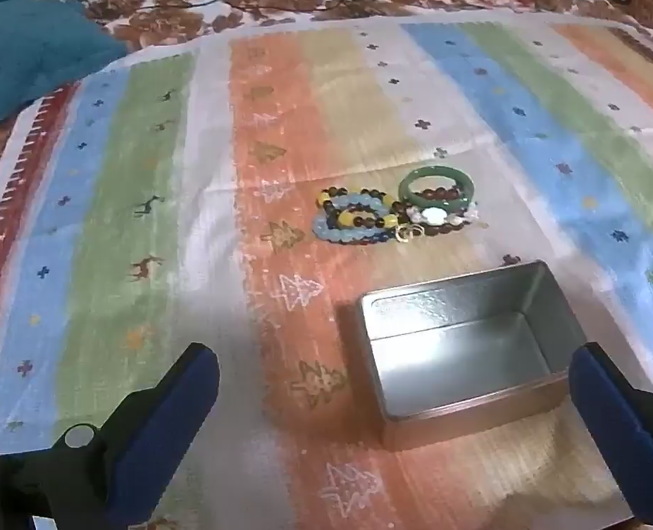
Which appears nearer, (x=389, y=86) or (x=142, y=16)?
(x=389, y=86)

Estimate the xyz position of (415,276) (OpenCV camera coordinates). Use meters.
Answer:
(0.076, 0.011, 0.365)

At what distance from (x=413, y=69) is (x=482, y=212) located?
302 mm

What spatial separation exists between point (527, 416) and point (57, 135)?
0.697 meters

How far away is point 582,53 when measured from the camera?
2.109ft

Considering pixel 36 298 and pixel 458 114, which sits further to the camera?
pixel 458 114

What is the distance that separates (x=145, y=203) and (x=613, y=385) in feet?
1.496

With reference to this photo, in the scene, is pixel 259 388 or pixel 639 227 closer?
pixel 259 388

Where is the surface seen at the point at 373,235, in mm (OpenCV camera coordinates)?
(43, -27, 397)

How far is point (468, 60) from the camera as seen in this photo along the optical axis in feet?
1.990

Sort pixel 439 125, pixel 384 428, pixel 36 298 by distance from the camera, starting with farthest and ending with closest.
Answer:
pixel 439 125 > pixel 36 298 > pixel 384 428

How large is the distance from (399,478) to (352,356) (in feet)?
0.324

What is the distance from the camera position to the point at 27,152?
53.5 centimetres

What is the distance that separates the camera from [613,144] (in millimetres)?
462

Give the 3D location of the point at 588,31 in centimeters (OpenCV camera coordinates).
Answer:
(55.8, -50.9, 71.4)

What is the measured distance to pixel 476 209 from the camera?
40.7 centimetres

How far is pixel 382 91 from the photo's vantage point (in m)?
0.552

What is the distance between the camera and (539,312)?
0.972 feet

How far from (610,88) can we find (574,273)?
443 mm

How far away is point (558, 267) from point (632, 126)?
0.340m

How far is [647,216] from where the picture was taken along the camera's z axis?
38.4 centimetres

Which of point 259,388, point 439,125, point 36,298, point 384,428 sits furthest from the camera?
point 439,125

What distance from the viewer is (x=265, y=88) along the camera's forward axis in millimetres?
569
